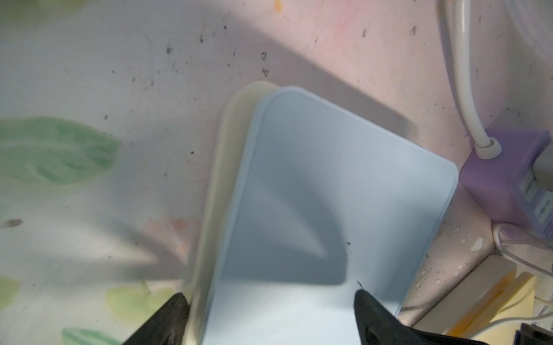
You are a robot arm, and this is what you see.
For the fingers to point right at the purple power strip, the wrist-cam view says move up.
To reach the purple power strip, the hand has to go right.
